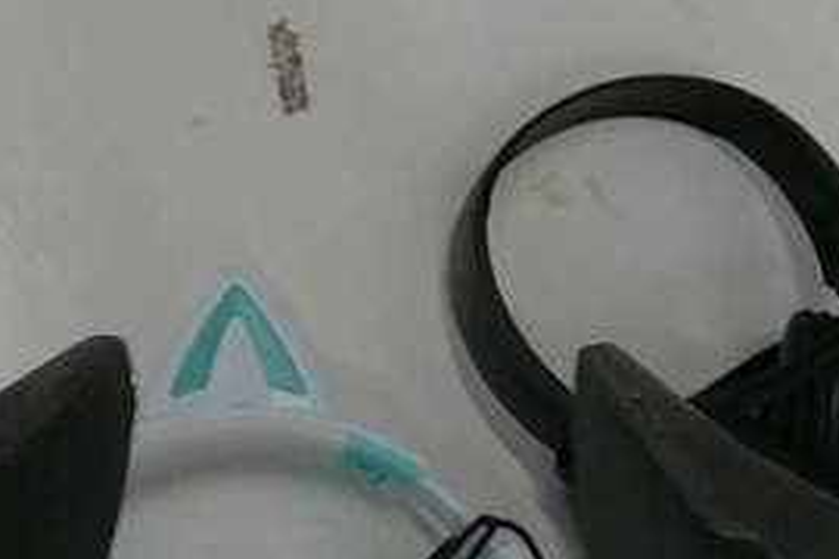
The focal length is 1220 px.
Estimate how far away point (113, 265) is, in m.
0.358
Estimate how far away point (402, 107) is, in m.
0.405
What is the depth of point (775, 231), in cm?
44.6
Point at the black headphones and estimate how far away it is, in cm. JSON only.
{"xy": [806, 405], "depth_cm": 37.6}
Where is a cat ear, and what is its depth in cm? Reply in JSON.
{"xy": [237, 358], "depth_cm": 34.1}
